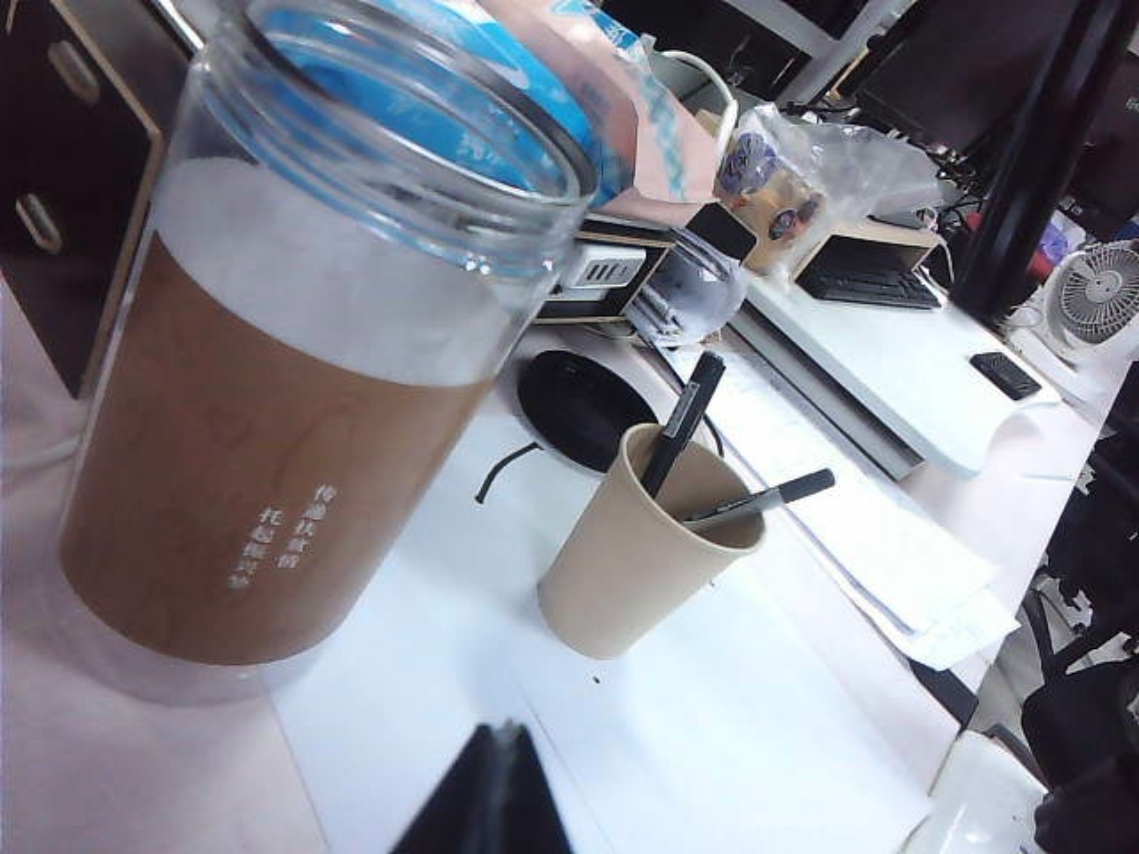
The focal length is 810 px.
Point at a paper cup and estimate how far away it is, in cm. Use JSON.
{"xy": [627, 568], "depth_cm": 33.6}
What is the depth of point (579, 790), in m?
0.315
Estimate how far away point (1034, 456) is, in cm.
106.2
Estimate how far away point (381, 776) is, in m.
0.277
